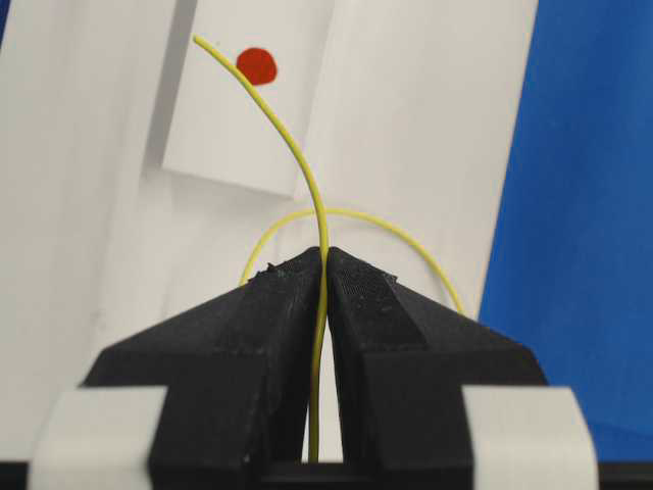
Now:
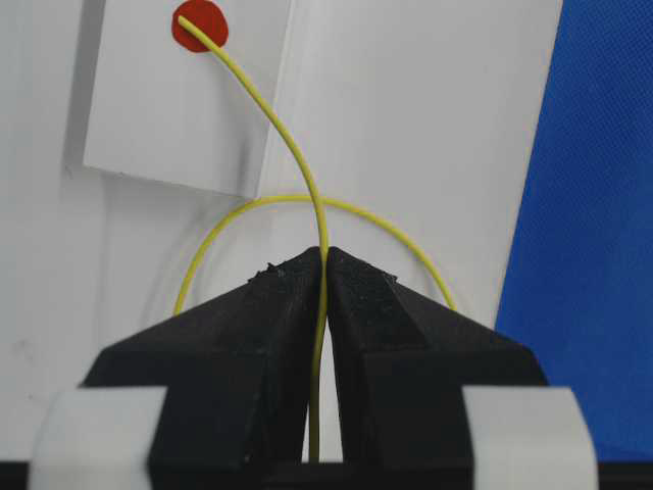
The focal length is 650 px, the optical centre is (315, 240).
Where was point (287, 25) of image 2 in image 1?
[320, 67]
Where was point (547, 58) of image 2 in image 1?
[517, 101]
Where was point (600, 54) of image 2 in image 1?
[558, 99]
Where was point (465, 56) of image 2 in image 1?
[454, 98]
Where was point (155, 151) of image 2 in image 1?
[218, 158]
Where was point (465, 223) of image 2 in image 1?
[455, 225]
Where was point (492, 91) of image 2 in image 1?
[475, 124]
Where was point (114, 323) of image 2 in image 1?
[173, 299]
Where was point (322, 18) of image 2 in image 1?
[345, 67]
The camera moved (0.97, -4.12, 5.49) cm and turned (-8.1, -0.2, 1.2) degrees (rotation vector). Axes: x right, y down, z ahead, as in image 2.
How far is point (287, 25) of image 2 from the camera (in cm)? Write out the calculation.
Same point in image 1: (320, 67)
Lens distortion: small
Corrected for the turn = (320, 67) rotated by (8.1, 0.2, -1.2) degrees = (318, -36)
Parallax in y = -36 - 25 = -61 px
Pixels from centre = -36 - 240 = -276 px
Depth = (focal length * move down - pixels from centre * move ahead) / parallax = (650 * (-4.12) - (-276) * 5.49) / (-61) = (-2678 - (-1515.24)) / (-61) = -1162.76 / (-61) = 19.1 cm
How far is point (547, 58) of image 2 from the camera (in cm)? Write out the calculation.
Same point in image 1: (517, 101)
Lens distortion: small
Corrected for the turn = (517, 101) rotated by (8.1, 0.2, -1.2) degrees = (524, -3)
Parallax in y = -3 - 58 = -61 px
Pixels from centre = -3 - 240 = -243 px
Depth = (focal length * move down - pixels from centre * move ahead) / parallax = (650 * (-4.12) - (-243) * 5.49) / (-61) = (-2678 - (-1334.07)) / (-61) = -1343.93 / (-61) = 22.0 cm
